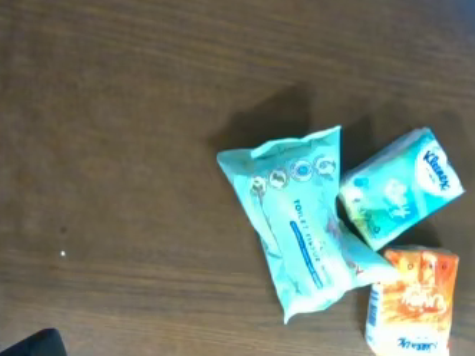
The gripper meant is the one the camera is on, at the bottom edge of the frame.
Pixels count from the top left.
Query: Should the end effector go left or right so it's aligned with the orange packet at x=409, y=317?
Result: right
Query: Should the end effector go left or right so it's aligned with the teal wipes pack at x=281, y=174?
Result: left
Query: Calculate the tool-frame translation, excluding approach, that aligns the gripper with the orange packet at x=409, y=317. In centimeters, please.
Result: 7.3 right / 14.3 down
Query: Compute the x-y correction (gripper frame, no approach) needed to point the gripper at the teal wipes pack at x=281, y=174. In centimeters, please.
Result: 1.2 left / 4.9 down
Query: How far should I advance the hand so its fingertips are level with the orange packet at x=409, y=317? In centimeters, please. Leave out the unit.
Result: 17.1
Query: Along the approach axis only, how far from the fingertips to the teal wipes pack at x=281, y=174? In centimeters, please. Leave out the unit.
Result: 19.6
